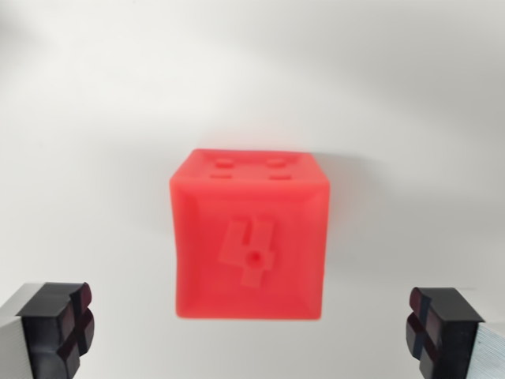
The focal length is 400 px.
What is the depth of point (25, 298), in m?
0.095
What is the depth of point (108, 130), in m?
0.178
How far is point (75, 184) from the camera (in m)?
0.186
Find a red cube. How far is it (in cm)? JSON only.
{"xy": [249, 209], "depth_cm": 14.2}
